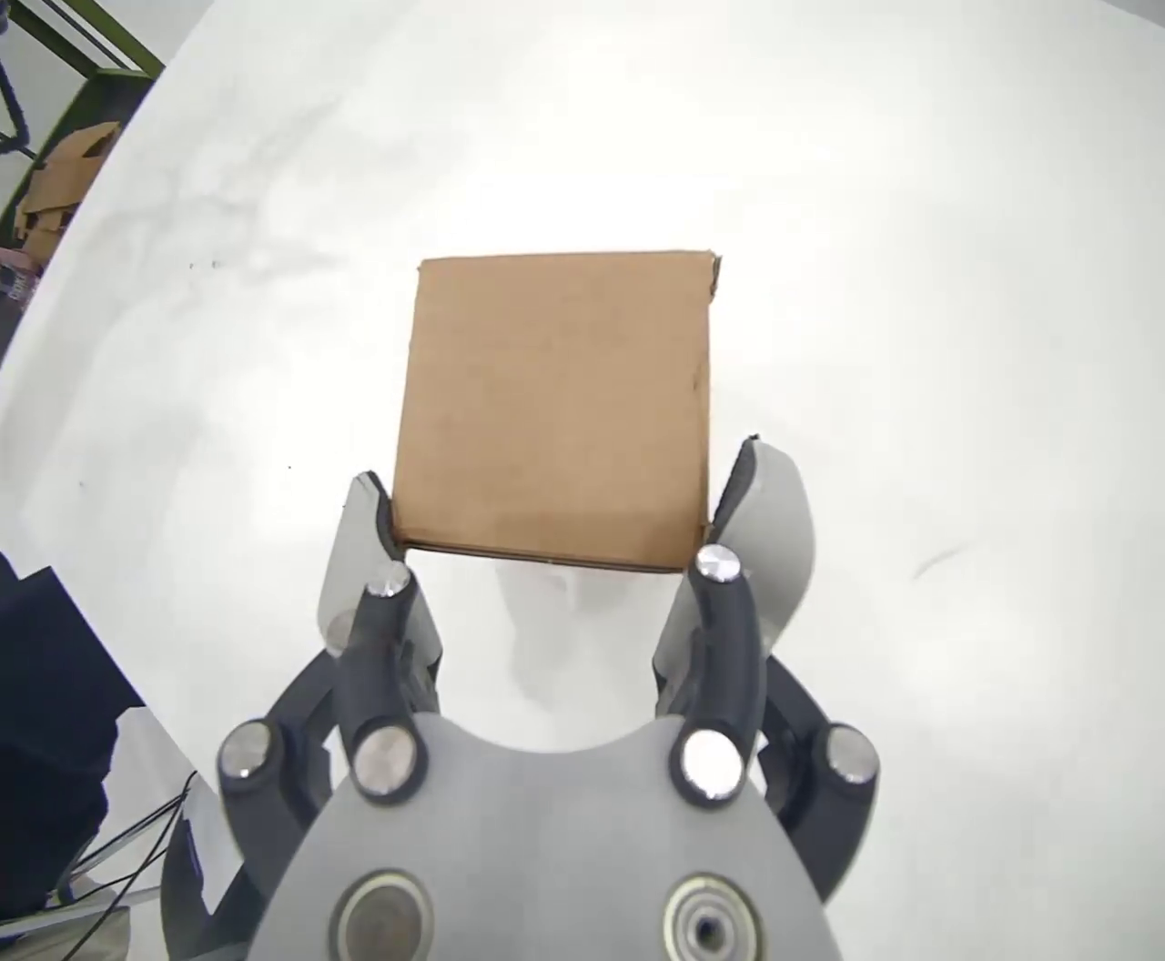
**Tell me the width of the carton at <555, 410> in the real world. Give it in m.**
0.077 m

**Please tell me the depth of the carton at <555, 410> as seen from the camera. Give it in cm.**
10.5 cm

